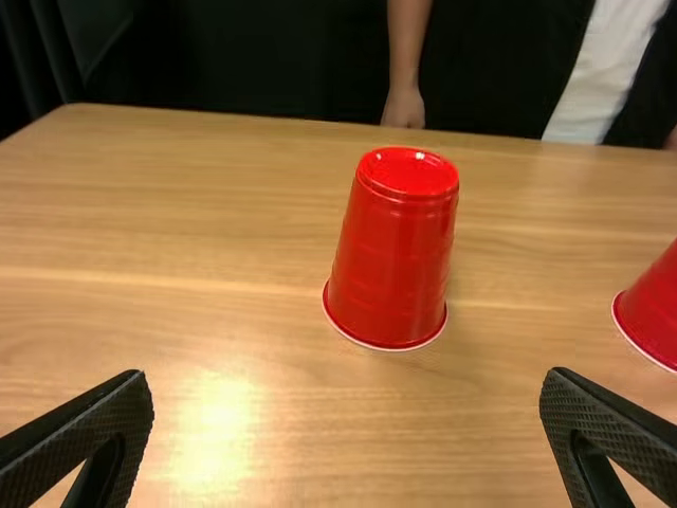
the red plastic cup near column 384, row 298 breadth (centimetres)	7.1
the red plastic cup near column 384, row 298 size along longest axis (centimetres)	13.4
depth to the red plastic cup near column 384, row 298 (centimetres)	26.3
